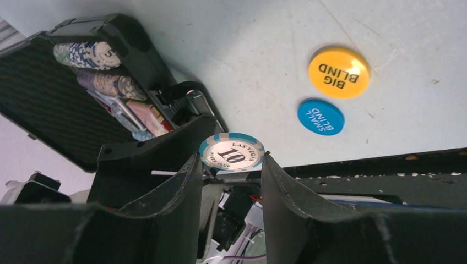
- Estimate the blue disc at (320, 115)'s real width, not how big it looks in the image. [cm]
= 5
- What's the camera depth reading for the blue disc at (320, 115) (cm)?
= 25
- I'd like to know the width of the yellow disc at (339, 68). [cm]
= 5
- Depth to the yellow disc at (339, 68), please. [cm]
= 19
